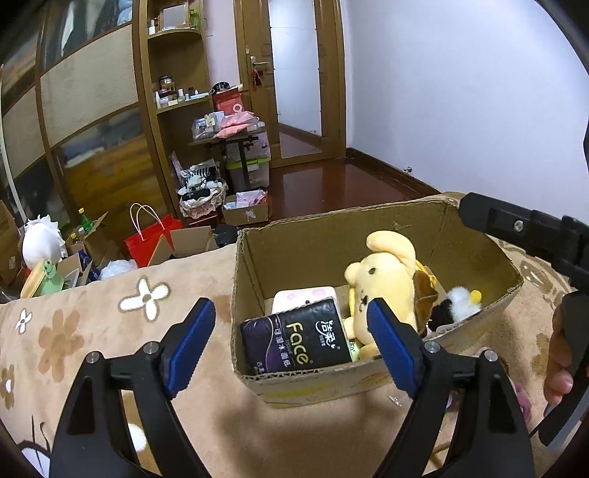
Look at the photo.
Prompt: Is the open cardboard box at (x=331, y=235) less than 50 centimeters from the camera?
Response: Yes

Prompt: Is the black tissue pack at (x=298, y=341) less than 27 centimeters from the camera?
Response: Yes

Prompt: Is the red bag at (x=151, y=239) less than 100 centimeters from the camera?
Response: Yes

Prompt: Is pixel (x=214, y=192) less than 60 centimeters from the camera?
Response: No

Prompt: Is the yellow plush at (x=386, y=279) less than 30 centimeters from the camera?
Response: Yes

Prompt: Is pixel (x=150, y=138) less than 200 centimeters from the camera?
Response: Yes

